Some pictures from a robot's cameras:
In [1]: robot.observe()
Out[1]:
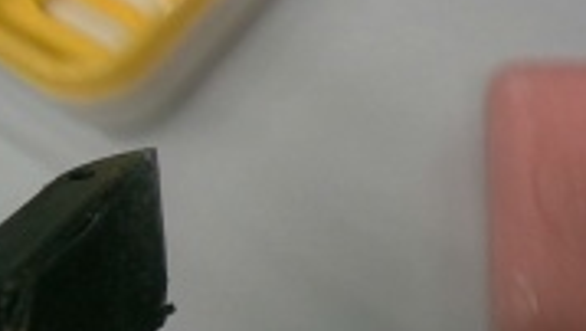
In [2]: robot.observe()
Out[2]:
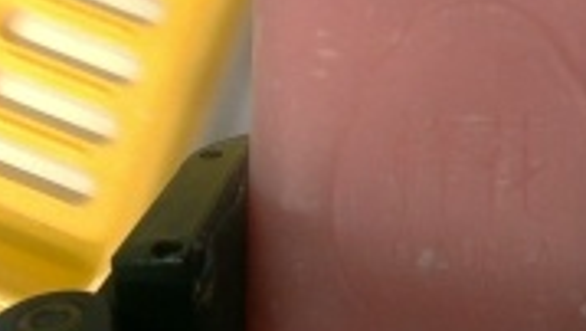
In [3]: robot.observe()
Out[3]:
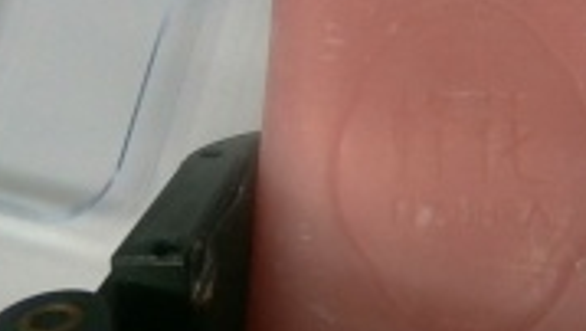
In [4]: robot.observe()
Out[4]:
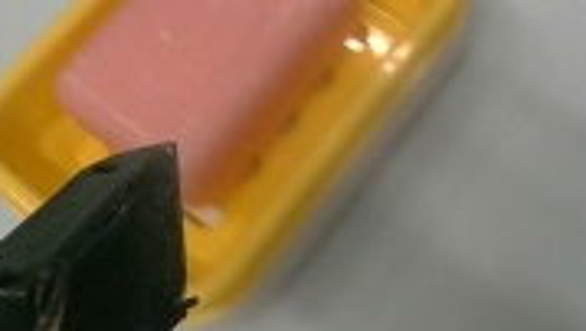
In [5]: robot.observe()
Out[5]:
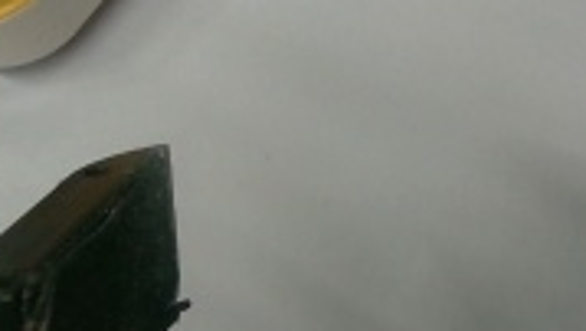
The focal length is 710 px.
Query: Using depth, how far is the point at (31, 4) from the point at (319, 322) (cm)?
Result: I get 10.6 cm.
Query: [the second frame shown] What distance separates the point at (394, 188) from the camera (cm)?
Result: Somewhere near 7.0 cm.
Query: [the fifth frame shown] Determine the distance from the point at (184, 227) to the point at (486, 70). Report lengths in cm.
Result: Around 9.0 cm, point to point.
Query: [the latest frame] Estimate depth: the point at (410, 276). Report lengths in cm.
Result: Somewhere near 16.9 cm.
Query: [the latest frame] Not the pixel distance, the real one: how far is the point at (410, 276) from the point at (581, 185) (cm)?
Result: roughly 4.9 cm
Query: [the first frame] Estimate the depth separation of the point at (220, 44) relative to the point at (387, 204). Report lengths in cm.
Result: Roughly 3.4 cm farther from the camera.
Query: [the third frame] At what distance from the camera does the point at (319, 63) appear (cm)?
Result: Roughly 8.0 cm from the viewpoint.
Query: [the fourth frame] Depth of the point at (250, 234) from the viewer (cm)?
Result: About 17.7 cm.
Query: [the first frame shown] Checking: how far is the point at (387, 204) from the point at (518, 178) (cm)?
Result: The distance is about 4.4 cm.
